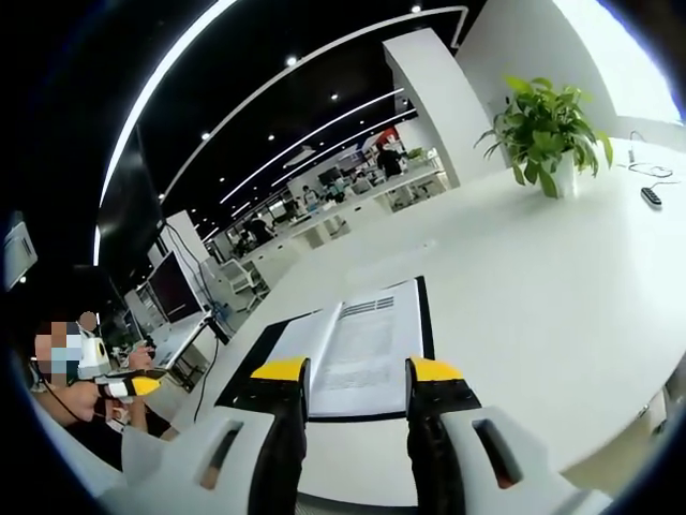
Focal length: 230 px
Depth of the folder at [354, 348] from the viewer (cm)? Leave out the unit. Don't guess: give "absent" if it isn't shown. 36.7
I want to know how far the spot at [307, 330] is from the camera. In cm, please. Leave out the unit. 50.7
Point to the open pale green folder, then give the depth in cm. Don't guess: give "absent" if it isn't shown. absent
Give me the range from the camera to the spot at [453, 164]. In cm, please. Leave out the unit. 236.2
